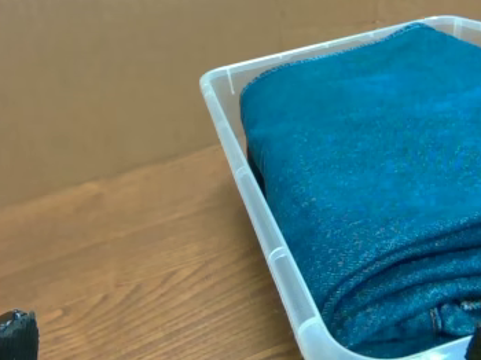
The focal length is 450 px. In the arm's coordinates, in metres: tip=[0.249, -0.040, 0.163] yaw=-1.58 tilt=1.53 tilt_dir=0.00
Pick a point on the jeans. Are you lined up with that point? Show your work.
Jeans: pixel (455, 179)
Where the gripper would land if it went straight down: below the picture
Offset right in the picture ≈ 0.097 m
Offset up in the picture ≈ 0.134 m
Picture right, in the arm's axes = (cos(yaw), sin(yaw)) = (cos(-1.58), sin(-1.58)) = (-0.009, -1.000)
Picture up, in the arm's axes = (-sin(yaw), cos(yaw)) = (1.000, -0.009)
Move = offset right * picture right + offset up * picture up = 0.097 * (-0.009, -1.000) + 0.134 * (1.000, -0.009) = (0.133, -0.098) m
Target = tip + move = (0.249, -0.040) + (0.133, -0.098) = (0.382, -0.138) m
Distance to move = sqrt(0.133^2 + (-0.098)^2) = 0.165 m
Lined up (within 0.02 m)? 0.165 >= 0.02, so no
